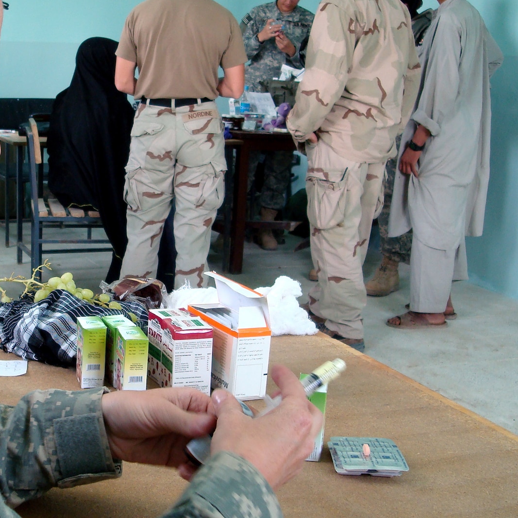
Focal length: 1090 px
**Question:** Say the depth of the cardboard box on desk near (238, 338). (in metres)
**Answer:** approximately 1.79m

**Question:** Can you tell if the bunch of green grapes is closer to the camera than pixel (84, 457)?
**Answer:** no

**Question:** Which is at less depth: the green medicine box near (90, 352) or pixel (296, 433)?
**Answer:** pixel (296, 433)

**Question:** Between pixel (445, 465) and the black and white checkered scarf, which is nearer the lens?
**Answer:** pixel (445, 465)

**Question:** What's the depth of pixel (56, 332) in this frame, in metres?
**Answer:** approximately 1.94m

